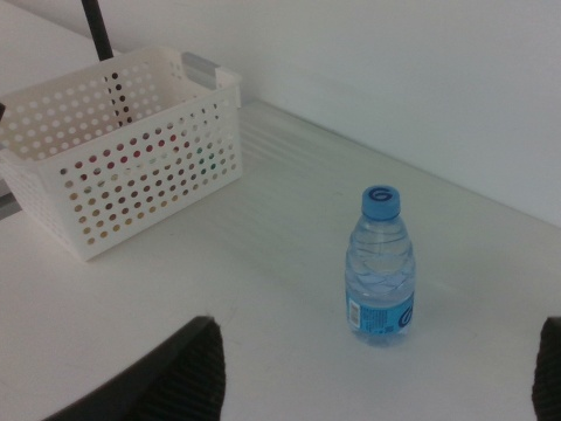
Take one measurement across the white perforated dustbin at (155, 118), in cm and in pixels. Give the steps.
True size: about 28.6 cm
Edge pixels: (14, 195), (236, 75)
Size in pixels = sqrt((236 - 14)^2 + (195 - 75)^2) = 252 px
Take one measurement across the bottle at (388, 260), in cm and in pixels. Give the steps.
True size: about 6.0 cm
Edge pixels: (346, 260), (414, 260)
Size in pixels = 414 - 346 = 68 px
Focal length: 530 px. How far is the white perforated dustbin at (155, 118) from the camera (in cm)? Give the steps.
Depth = focal length * true size / size in pixels = 530 * 28.6 / 252 = 60.2 cm
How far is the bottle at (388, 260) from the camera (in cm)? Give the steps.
Depth = focal length * true size / size in pixels = 530 * 6.0 / 68 = 46.8 cm
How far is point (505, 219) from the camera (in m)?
0.66
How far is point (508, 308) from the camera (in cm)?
55.0
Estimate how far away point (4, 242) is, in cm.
63.4
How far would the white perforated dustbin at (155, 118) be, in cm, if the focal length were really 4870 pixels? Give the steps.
Depth = focal length * true size / size in pixels = 4870 * 28.6 / 252 = 552.7 cm
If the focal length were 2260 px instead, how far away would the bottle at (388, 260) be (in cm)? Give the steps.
Depth = focal length * true size / size in pixels = 2260 * 6.0 / 68 = 199.4 cm
